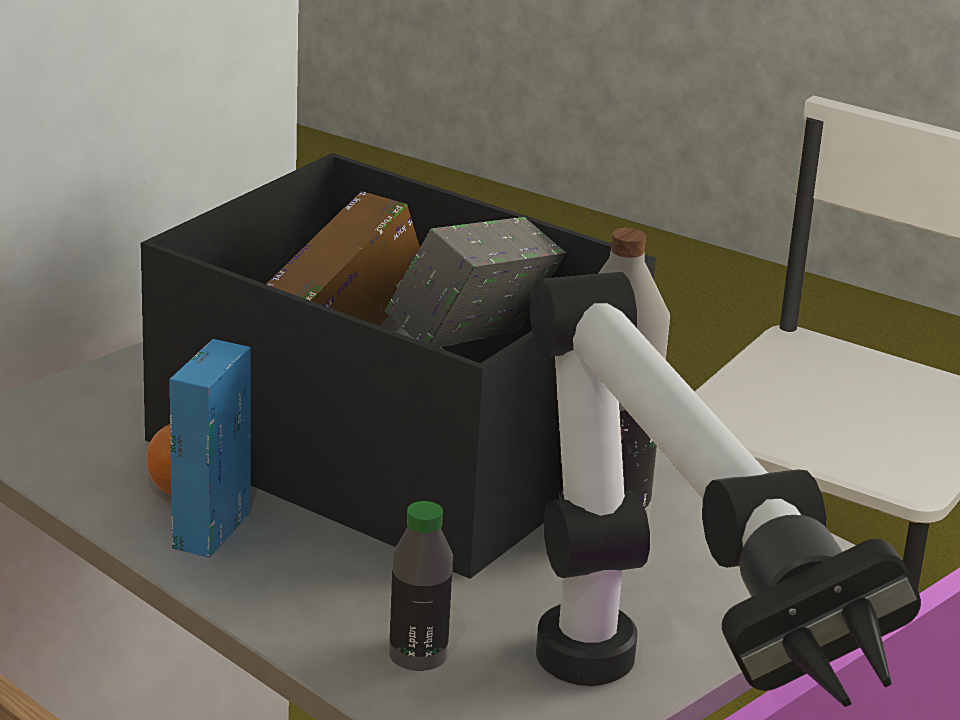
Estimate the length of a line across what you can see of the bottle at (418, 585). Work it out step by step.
Physical size ≈ 4.9 cm
Edges: (392, 584), (450, 587)
Apparent size = sqrt((450 - 392)^2 + (587 - 584)^2) = 58 px
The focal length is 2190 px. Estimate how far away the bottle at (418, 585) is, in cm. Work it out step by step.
Depth = focal length * physical size / apparent size = 2190 * 4.9 / 58 = 185.0 cm
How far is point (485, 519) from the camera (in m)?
2.012
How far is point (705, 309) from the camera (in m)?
4.617
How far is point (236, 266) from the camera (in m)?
2.241
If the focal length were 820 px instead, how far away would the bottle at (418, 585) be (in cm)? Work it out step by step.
Depth = focal length * physical size / apparent size = 820 * 4.9 / 58 = 69.3 cm
